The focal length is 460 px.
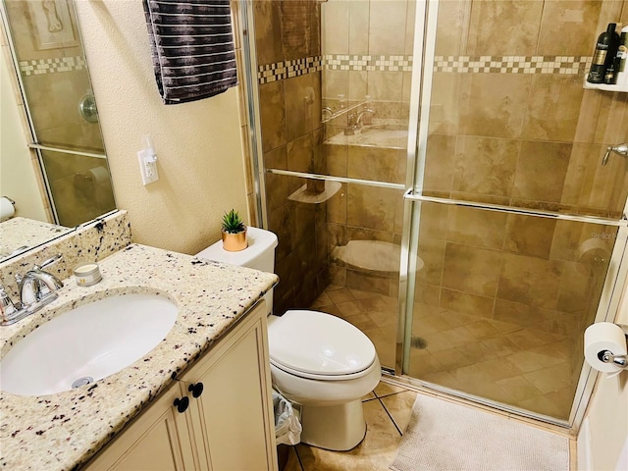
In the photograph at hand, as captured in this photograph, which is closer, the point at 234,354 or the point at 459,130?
the point at 234,354

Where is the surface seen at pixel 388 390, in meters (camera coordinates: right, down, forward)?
(0.35, 0.73, 2.18)

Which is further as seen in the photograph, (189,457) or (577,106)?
(577,106)

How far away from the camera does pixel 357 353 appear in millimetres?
1700

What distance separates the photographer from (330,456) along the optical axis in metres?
1.84

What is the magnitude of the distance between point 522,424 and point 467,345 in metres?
0.45

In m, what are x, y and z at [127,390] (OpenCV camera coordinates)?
(-0.36, 0.29, 0.88)

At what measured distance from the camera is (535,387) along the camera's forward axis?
2.10 m

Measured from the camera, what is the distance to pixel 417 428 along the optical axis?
1.96 m

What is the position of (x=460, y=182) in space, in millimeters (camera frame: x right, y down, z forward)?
(727, -265, 2291)

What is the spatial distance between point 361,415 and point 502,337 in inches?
35.5

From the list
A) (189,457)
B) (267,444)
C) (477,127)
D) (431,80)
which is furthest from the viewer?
(477,127)

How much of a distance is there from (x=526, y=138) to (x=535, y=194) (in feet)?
0.89

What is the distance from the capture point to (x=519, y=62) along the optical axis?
2.07 meters

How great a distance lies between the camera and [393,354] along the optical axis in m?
2.34

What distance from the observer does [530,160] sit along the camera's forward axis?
7.22 ft

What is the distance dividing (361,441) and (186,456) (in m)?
1.03

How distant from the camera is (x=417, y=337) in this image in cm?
228

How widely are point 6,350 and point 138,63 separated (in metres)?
0.90

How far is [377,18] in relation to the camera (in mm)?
2297

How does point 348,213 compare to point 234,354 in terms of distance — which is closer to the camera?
point 234,354

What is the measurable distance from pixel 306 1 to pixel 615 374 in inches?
80.1

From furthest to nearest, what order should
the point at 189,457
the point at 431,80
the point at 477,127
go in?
the point at 477,127 → the point at 431,80 → the point at 189,457
